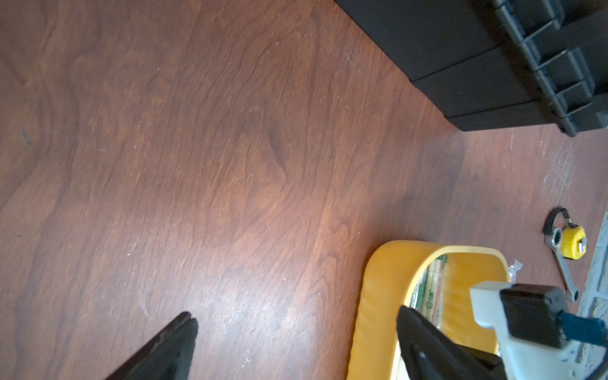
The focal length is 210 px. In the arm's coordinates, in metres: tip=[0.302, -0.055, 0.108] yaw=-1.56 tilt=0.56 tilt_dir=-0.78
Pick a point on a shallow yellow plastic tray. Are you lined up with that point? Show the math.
Shallow yellow plastic tray: pixel (397, 264)
Spot straight below the gripper: (254, 246)
Error right in the picture ≈ 0.122 m
Error up in the picture ≈ -0.019 m
Picture right, in the arm's axes = (cos(yaw), sin(yaw)) = (cos(-1.56), sin(-1.56)) = (0.011, -1.000)
Picture up, in the arm's axes = (-sin(yaw), cos(yaw)) = (1.000, 0.011)
Move = error right * picture right + error up * picture up = 0.122 * (0.011, -1.000) + (-0.019) * (1.000, 0.011) = (-0.018, -0.122) m
Goal = tip + move = (0.302, -0.055) + (-0.018, -0.122) = (0.284, -0.177) m
Distance to move = sqrt((-0.018)^2 + (-0.122)^2) = 0.123 m
Lined up (within 0.02 m)? 0.123 >= 0.02, so no
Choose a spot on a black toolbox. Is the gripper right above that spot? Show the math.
Black toolbox: pixel (507, 62)
Spot straight below the gripper: (254, 246)
Error right in the picture ≈ 0.179 m
Error up in the picture ≈ 0.138 m
Picture right, in the arm's axes = (cos(yaw), sin(yaw)) = (cos(-1.56), sin(-1.56)) = (0.011, -1.000)
Picture up, in the arm's axes = (-sin(yaw), cos(yaw)) = (1.000, 0.011)
Move = error right * picture right + error up * picture up = 0.179 * (0.011, -1.000) + 0.138 * (1.000, 0.011) = (0.140, -0.177) m
Goal = tip + move = (0.302, -0.055) + (0.140, -0.177) = (0.442, -0.232) m
Distance to move = sqrt(0.140^2 + (-0.177)^2) = 0.226 m
Lined up (within 0.02 m)? 0.226 >= 0.02, so no
